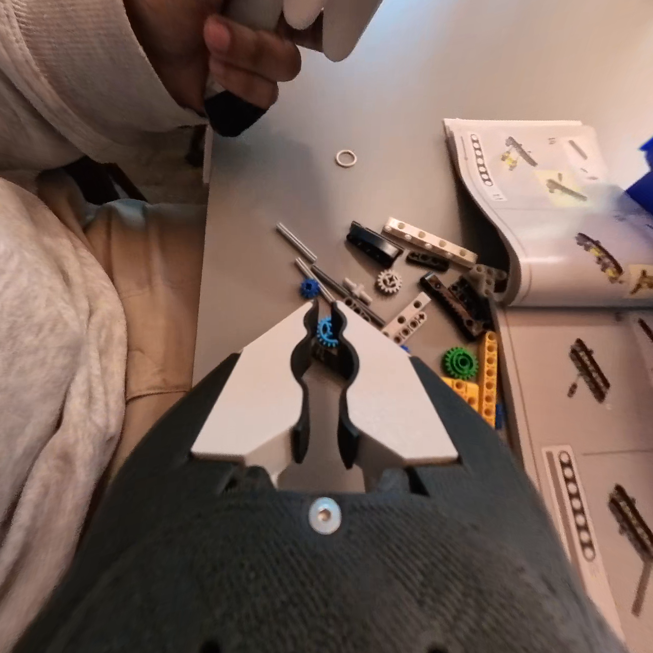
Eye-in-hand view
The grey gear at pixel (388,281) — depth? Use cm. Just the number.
18.8
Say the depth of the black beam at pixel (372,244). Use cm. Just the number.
18.7
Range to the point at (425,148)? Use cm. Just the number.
23.1
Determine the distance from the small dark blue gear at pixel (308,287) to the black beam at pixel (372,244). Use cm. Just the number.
5.3
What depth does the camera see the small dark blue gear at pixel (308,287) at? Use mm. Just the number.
187
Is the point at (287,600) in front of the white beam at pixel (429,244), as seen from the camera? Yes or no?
Yes
